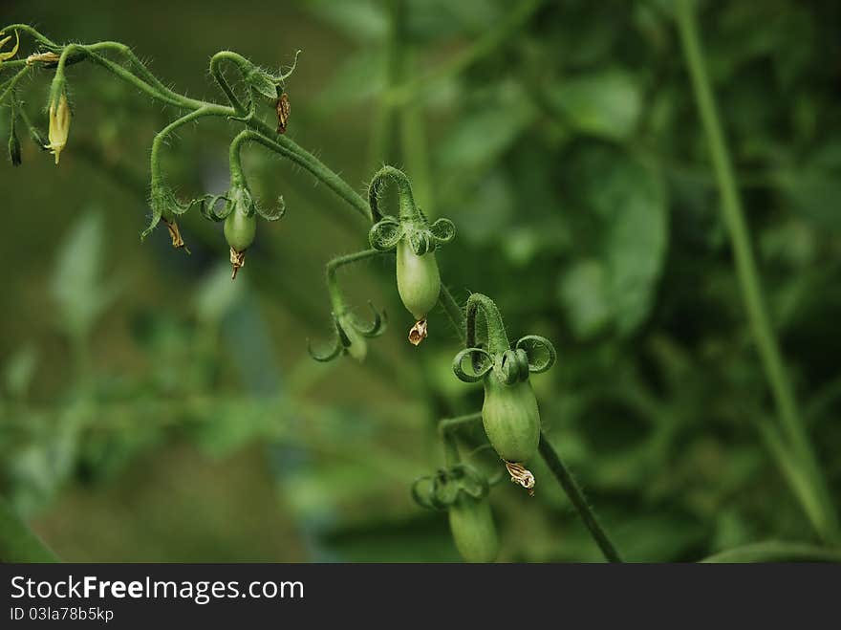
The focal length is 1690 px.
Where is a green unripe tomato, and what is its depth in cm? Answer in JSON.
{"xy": [511, 419], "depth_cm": 26.1}
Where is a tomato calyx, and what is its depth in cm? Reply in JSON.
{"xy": [351, 335], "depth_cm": 29.0}
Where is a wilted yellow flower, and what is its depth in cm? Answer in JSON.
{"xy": [58, 125], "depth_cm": 26.3}
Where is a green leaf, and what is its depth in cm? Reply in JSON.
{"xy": [616, 243], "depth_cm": 39.5}
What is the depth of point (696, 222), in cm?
41.2
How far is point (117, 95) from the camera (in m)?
0.463
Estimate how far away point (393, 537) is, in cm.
46.4
